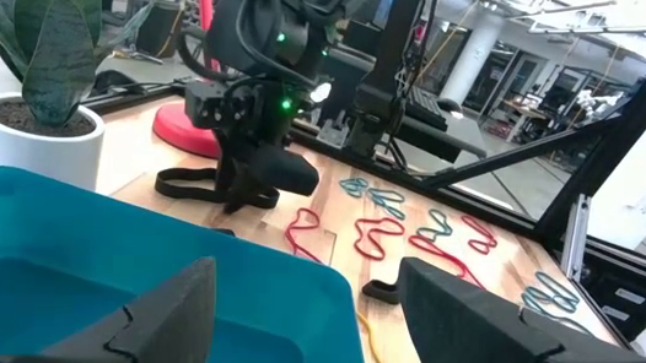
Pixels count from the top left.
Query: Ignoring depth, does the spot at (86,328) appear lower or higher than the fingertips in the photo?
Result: Lower
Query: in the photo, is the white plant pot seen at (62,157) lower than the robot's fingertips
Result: No
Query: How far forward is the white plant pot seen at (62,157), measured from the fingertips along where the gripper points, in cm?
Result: 17.7 cm
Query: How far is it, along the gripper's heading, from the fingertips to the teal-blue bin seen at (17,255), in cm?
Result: 15.3 cm
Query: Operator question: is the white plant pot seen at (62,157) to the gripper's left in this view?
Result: Yes
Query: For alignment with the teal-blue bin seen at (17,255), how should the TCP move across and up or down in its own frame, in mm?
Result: 191 mm to the left / 73 mm down
